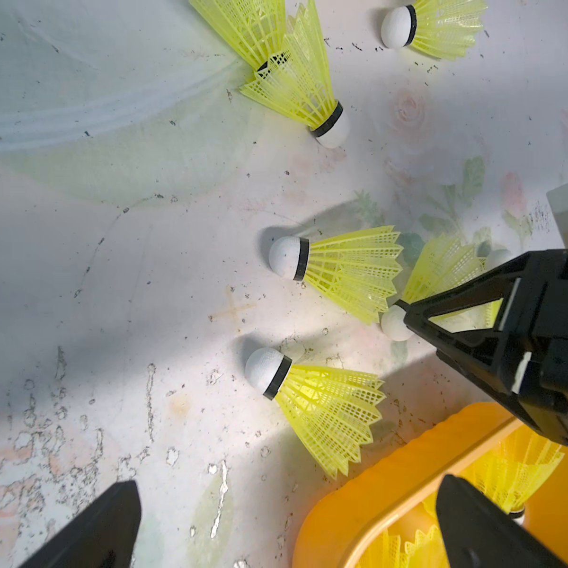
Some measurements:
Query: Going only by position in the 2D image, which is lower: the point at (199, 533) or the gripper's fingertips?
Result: the point at (199, 533)
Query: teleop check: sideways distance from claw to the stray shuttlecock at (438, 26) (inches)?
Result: right 5.1 inches
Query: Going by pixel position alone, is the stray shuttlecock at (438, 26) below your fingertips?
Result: no
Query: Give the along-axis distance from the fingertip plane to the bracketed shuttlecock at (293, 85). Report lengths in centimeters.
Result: 18.0 centimeters
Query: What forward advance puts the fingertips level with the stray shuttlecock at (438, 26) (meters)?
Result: 0.283 meters
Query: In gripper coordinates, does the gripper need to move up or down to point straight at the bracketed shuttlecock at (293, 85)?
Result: up
